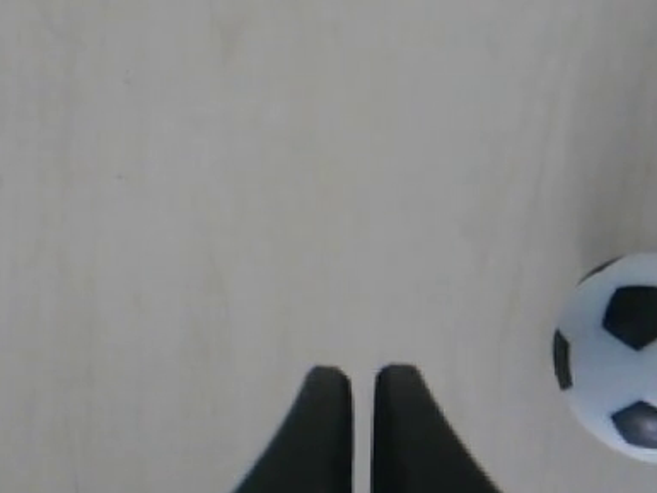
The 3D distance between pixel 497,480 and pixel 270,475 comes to 0.097 m.
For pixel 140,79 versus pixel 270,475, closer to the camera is pixel 270,475.
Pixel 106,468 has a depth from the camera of 0.194 m.
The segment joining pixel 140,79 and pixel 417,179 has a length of 0.061 m.
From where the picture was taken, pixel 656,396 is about 0.128 m away.
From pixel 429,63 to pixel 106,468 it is 0.114 m.
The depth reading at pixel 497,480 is 0.173 m.
